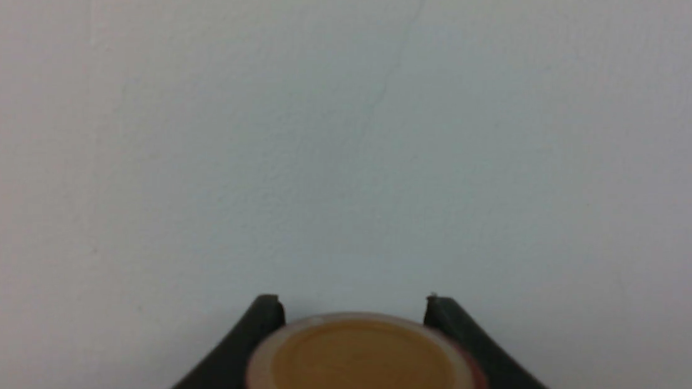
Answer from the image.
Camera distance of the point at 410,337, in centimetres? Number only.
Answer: 9
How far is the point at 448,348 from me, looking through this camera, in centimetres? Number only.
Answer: 9
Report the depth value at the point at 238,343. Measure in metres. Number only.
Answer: 0.09
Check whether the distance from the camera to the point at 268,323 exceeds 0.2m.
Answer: No.
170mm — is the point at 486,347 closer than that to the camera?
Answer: Yes.
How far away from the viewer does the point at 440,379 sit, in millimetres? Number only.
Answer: 83
